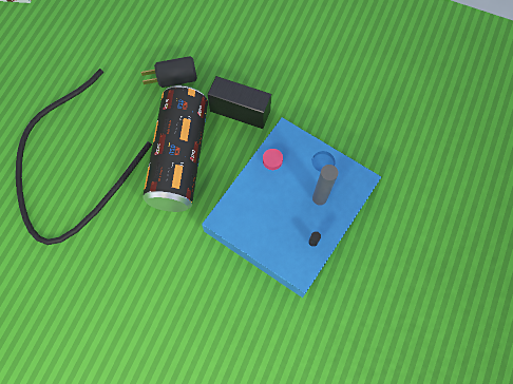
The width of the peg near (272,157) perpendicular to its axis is 0.022 metres.
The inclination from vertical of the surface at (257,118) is 0 degrees.
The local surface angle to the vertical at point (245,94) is 90 degrees.
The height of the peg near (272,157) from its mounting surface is 0.008 metres.
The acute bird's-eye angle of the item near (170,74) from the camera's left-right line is 12 degrees.
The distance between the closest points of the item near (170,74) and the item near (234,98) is 0.031 metres.
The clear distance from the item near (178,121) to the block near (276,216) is 0.023 metres.
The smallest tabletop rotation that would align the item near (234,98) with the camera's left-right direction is 21 degrees.
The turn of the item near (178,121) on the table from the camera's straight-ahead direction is 5 degrees.
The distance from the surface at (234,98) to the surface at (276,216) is 0.144 metres.
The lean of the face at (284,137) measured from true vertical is 90 degrees.
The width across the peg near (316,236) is 0.010 metres.
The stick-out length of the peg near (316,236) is 0.023 metres.
